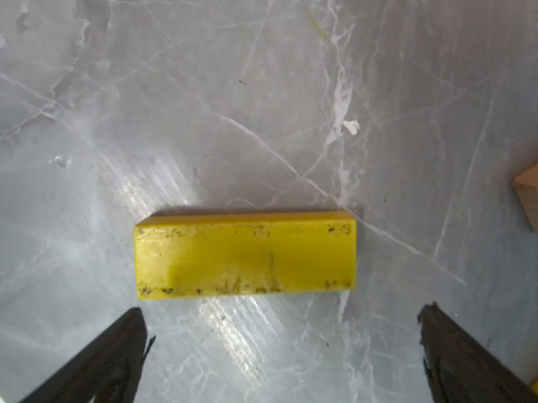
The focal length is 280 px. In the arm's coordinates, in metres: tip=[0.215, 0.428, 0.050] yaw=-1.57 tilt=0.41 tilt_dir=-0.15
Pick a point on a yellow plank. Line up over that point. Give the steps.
Yellow plank: at (244, 255)
Where the gripper would land: (283, 293)
Offset right in the image ≈ -0.016 m
Offset up in the image ≈ 0.015 m
Image right, in the arm's axes = (cos(yaw), sin(yaw)) = (cos(-1.57), sin(-1.57)) = (0.001, -1.000)
Image up, in the arm's axes = (-sin(yaw), cos(yaw)) = (1.000, 0.001)
Move = offset right × image right + offset up × image up = -0.016 × (0.001, -1.000) + 0.015 × (1.000, 0.001) = (0.015, 0.016) m
Goal = tip + move = (0.215, 0.428) + (0.015, 0.016) = (0.230, 0.444) m
Distance to move = √(0.015² + 0.016²) = 0.022 m
Lined up before moving (within 0.02 m)? 0.022 ≥ 0.02, so no
